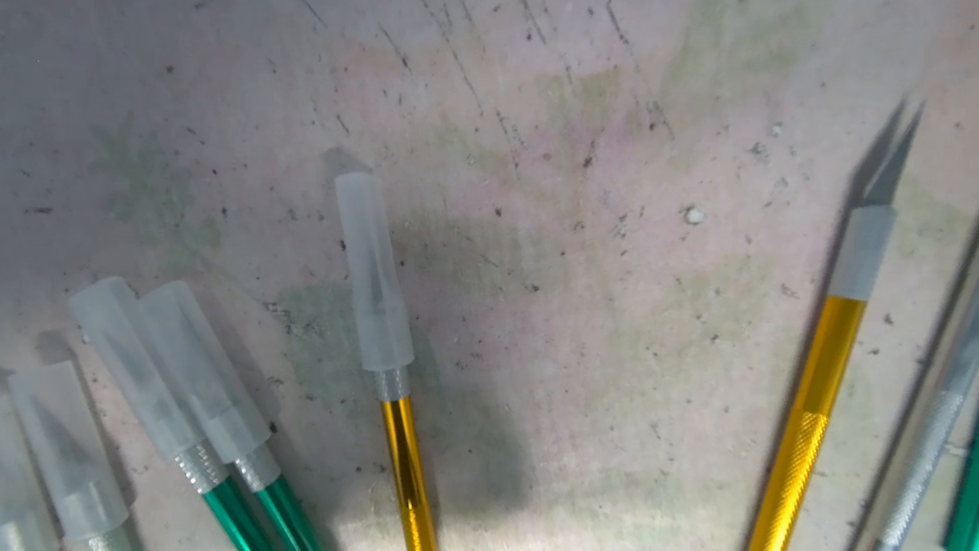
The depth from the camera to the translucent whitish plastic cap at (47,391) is 9.9 centimetres.
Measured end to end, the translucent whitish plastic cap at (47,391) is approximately 4.0 centimetres.
